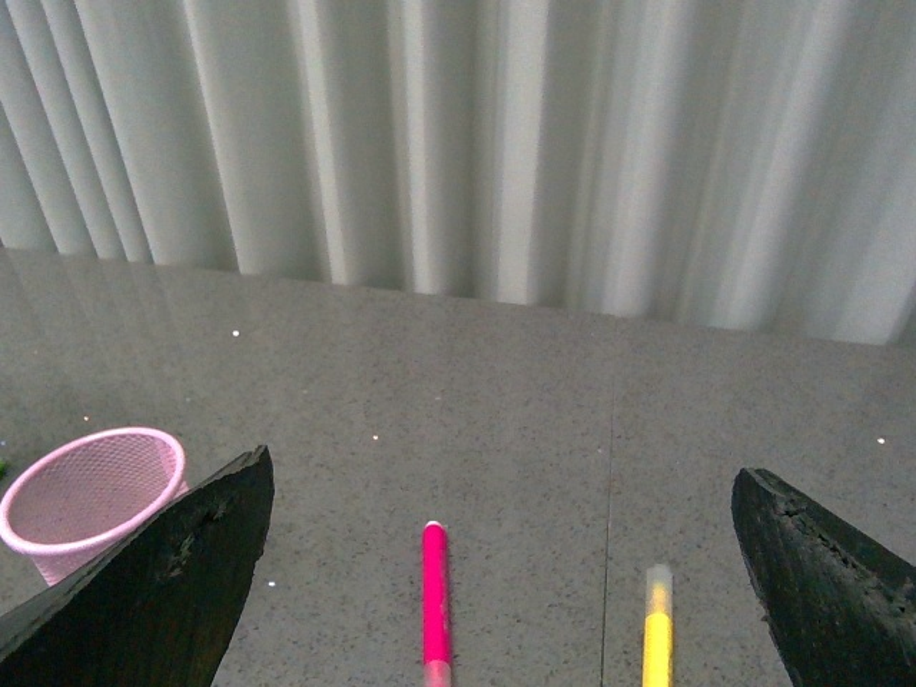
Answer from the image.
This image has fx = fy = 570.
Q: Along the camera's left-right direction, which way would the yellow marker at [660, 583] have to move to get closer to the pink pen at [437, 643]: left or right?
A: left
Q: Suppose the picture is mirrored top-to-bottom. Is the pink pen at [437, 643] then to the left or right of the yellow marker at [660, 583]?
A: left
